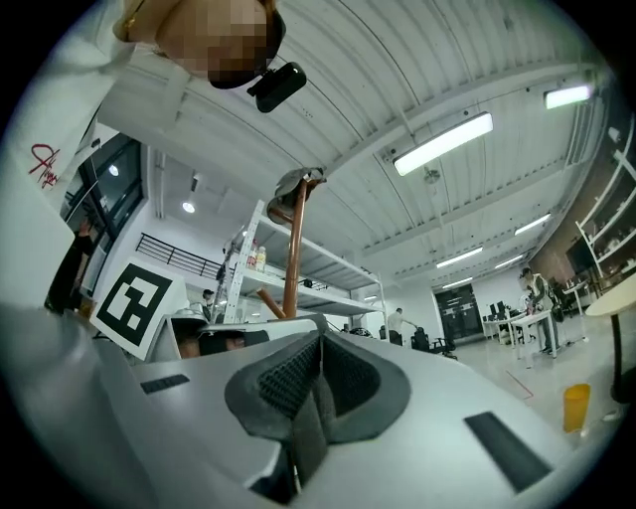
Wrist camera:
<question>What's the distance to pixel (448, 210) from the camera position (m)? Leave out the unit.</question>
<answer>2.12</answer>
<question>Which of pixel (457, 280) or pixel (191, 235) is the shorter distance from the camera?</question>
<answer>pixel (457, 280)</answer>
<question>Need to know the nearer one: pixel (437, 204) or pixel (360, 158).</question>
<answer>pixel (360, 158)</answer>
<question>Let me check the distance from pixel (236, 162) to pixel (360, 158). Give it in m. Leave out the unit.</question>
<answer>1.48</answer>
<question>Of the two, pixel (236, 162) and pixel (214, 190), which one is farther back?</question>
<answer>pixel (214, 190)</answer>
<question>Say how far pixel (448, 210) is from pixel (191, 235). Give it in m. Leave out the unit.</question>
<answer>7.80</answer>
